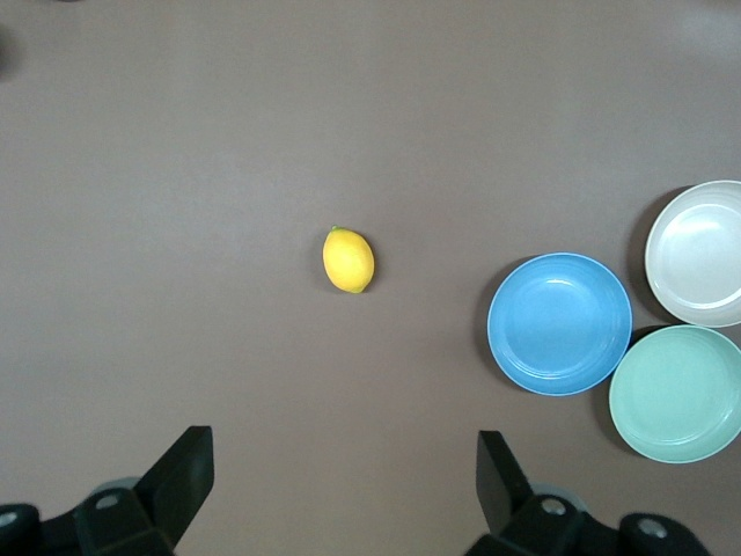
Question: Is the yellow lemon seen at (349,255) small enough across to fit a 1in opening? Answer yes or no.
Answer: No

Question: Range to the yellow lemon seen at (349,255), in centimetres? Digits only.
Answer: 57.0

